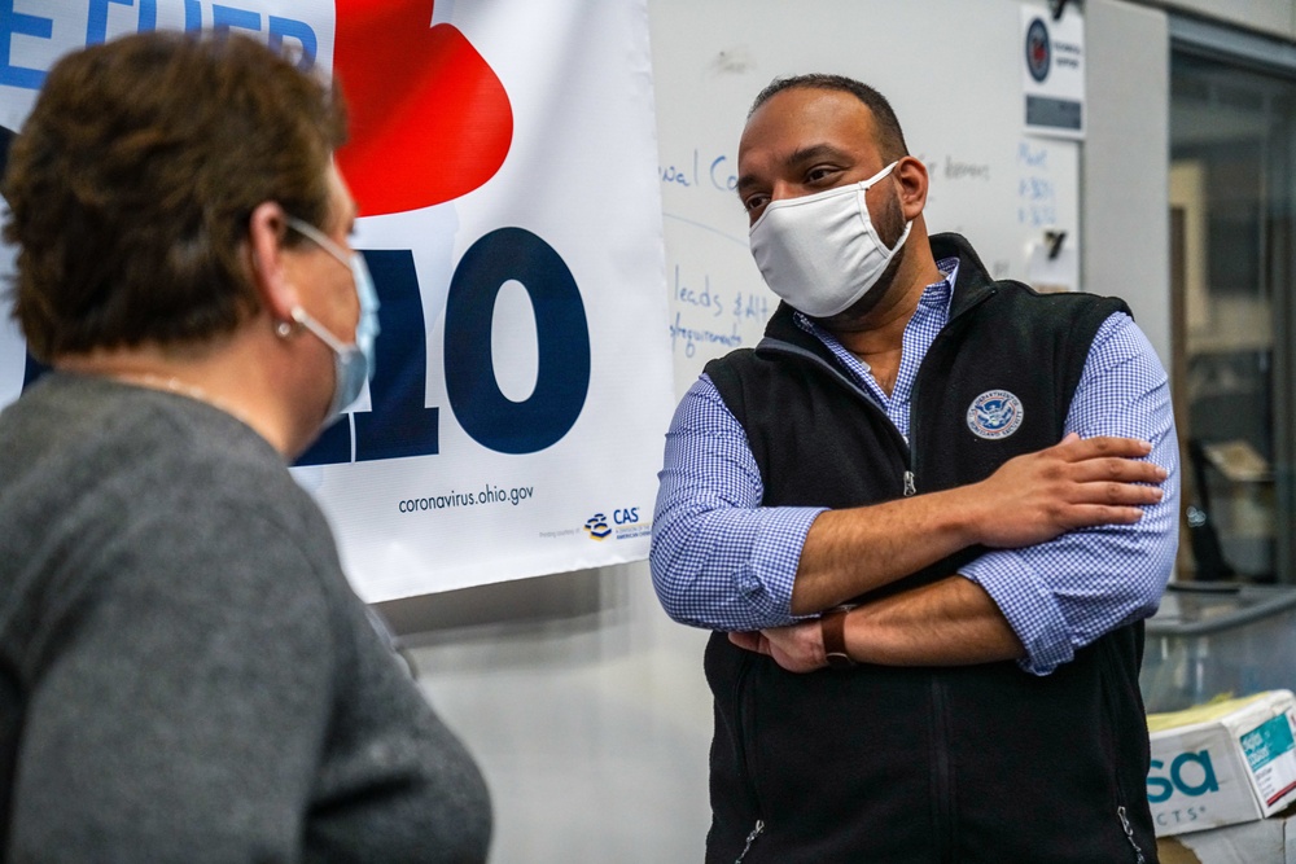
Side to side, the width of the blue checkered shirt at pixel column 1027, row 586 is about 0.6 metres.
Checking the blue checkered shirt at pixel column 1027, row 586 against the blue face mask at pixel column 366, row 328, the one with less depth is the blue face mask.
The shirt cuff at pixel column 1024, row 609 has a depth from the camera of 2.0 metres.
